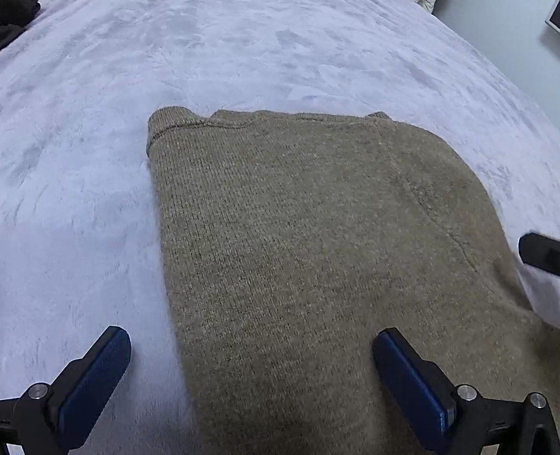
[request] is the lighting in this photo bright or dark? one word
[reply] Bright
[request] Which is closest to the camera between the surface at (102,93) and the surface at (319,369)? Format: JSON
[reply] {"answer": "surface at (319,369)"}
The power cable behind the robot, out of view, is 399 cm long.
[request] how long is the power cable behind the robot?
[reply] 399 cm
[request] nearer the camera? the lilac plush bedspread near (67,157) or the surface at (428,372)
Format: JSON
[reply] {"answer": "surface at (428,372)"}
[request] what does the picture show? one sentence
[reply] A brownish fabric item, possibly a garment, lies on a pale lilac plush cover with dark blue, black-tipped gripper fingers at the bottom of the view.
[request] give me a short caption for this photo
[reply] Brown fabric on a pale bedspread
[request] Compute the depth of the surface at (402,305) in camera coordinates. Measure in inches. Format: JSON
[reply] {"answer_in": 4.8}
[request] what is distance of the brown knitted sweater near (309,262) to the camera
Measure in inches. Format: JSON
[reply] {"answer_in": 4.8}
